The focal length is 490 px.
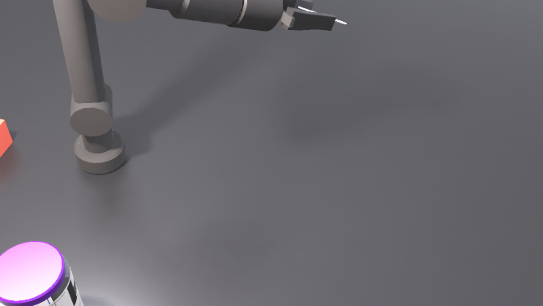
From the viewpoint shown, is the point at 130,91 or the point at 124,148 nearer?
the point at 124,148

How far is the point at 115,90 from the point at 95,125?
23.2 centimetres

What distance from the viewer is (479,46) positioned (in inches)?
48.21

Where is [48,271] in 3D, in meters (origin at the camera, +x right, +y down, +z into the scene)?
(-0.242, 0.128, 0.541)

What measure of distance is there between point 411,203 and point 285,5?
402 mm

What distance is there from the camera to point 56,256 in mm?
554

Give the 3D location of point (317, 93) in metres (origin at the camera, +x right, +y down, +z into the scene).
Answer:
(0.096, -0.124, 1.021)

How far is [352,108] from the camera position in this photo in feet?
3.292

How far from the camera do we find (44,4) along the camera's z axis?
1.119 metres

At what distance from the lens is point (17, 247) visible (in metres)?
0.556

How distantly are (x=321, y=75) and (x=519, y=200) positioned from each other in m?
0.467

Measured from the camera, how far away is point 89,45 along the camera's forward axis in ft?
2.144

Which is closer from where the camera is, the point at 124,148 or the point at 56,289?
the point at 56,289

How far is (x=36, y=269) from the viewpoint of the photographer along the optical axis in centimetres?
54.1

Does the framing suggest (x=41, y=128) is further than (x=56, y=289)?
Yes

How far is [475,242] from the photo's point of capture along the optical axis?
81.0 centimetres

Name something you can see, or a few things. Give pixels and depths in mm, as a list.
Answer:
- jar [37,296]: 522 mm

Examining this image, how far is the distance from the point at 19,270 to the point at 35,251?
26 mm
